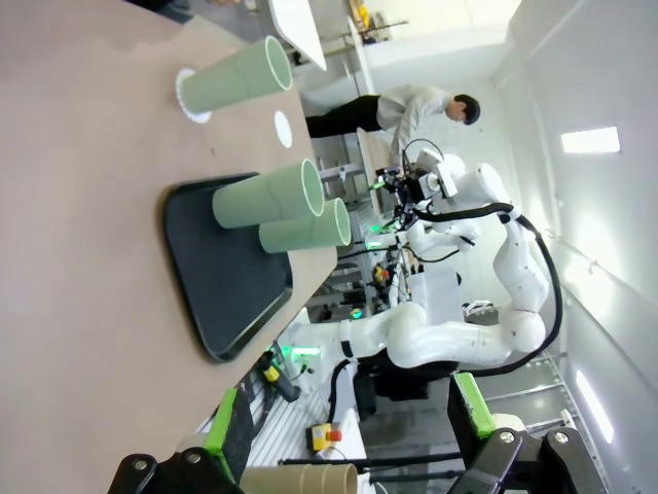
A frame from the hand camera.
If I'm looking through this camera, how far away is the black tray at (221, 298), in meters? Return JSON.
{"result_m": 0.55}

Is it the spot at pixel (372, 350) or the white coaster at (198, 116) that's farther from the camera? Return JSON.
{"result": "spot at pixel (372, 350)"}

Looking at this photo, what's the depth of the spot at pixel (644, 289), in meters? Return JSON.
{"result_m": 2.10}

